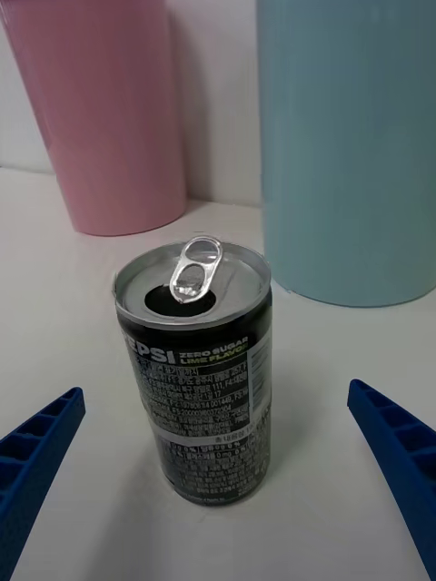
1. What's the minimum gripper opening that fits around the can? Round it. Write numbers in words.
Five centimetres
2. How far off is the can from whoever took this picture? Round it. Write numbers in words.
Eleven centimetres
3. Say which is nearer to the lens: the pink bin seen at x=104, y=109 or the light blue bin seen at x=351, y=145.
The light blue bin
